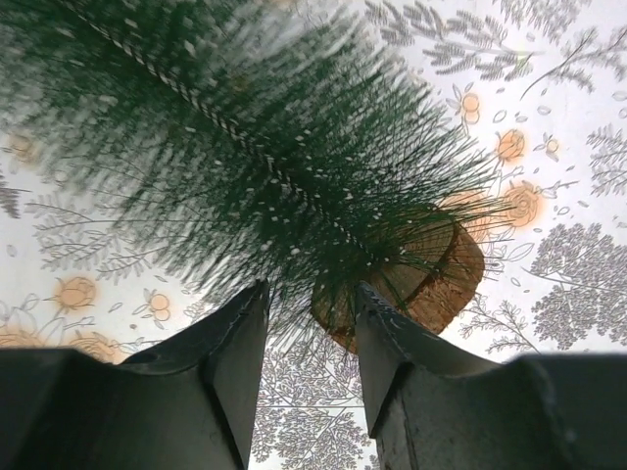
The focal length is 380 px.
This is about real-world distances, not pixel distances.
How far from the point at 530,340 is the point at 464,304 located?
0.455 feet

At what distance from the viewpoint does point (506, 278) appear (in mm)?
254

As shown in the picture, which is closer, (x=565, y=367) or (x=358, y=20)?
(x=565, y=367)

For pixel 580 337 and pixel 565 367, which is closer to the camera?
pixel 565 367

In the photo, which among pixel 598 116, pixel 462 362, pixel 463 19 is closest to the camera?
pixel 462 362

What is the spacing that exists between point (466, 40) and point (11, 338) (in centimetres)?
31.3

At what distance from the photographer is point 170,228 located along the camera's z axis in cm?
21.6

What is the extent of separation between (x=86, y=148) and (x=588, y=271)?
0.327m

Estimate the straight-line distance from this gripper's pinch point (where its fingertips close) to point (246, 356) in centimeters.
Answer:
5.5

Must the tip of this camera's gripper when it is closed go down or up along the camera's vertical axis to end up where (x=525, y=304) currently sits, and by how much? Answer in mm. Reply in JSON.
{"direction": "down", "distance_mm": 25}

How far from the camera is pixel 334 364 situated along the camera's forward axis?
0.801 feet

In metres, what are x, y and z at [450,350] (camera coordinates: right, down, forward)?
(0.028, 0.023, 0.080)

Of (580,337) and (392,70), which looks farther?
(580,337)

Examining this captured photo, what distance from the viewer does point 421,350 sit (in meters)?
0.079

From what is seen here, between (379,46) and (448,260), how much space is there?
0.135 meters

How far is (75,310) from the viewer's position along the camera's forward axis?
214 millimetres

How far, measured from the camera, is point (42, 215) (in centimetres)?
20.4

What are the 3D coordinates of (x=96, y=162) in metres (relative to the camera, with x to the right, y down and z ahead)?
(-0.118, -0.041, 0.204)

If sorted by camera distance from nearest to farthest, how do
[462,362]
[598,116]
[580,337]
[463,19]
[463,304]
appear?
[462,362] < [463,304] < [463,19] < [598,116] < [580,337]

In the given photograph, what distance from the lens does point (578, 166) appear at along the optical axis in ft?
0.820

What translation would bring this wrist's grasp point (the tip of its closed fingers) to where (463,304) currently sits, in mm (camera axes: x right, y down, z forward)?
(66, 9, 15)

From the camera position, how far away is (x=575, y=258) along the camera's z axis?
26.0 cm

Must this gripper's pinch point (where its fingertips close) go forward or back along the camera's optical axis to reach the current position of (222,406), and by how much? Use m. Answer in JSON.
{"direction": "back", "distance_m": 0.076}

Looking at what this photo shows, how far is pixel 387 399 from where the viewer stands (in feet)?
0.260

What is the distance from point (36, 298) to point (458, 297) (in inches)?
8.71

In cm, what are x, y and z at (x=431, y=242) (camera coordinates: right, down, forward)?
(5.1, 0.2, 16.6)
